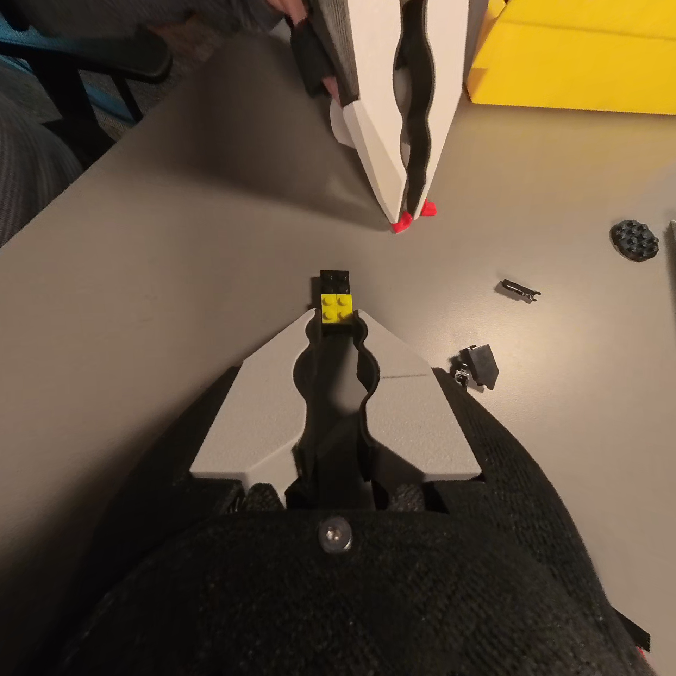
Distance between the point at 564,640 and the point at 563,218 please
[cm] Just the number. 24
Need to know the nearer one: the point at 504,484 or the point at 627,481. point at 504,484
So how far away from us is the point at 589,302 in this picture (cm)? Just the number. 18
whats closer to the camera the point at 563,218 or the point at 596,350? point at 596,350
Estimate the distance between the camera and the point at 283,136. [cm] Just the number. 19
